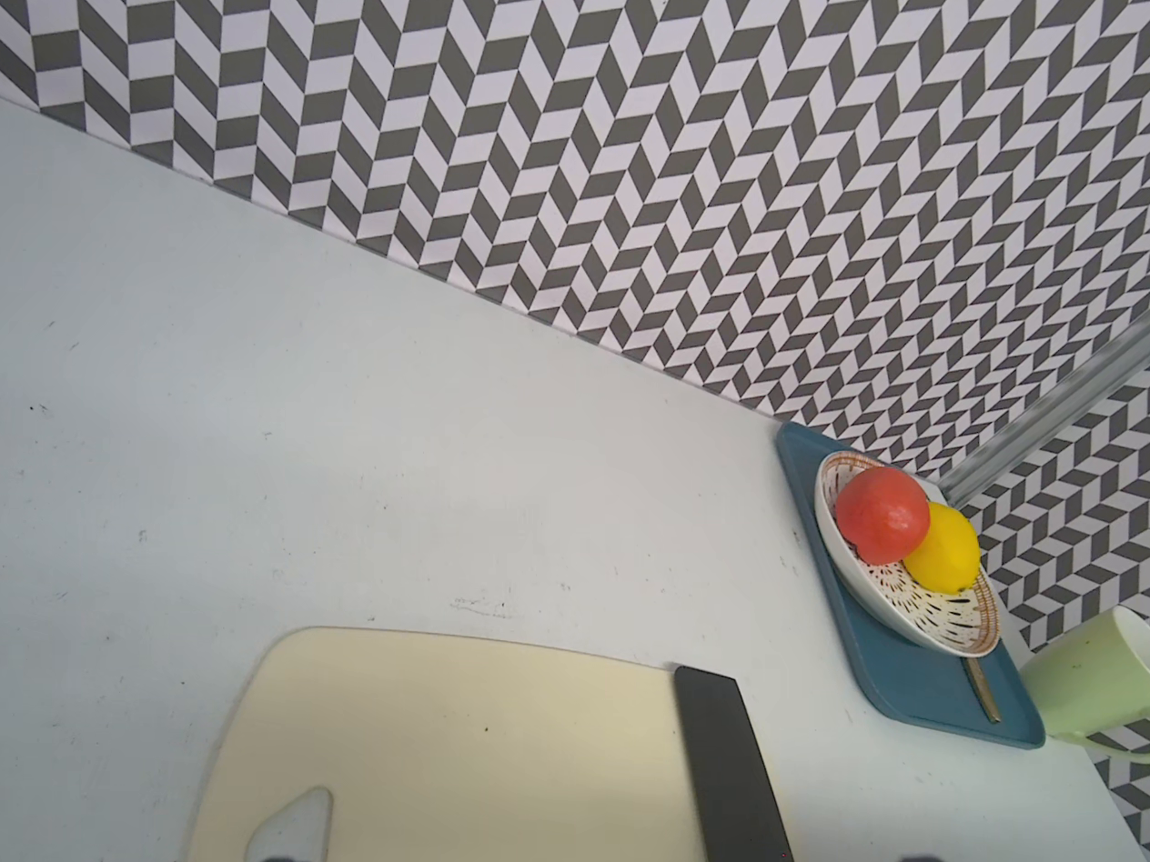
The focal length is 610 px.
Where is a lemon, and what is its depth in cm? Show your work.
Location: (945, 561)
Endpoints: (931, 589), (964, 517)
Span in pixels = √((964 − 931)² + (589 − 517)²) = 79 px
Real span ≈ 6.7 cm
Depth = focal length × real span / span in pixels = 610 × 6.7 / 79 = 51.7 cm
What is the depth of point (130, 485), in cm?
29.2
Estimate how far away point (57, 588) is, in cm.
25.2
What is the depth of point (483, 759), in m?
0.296
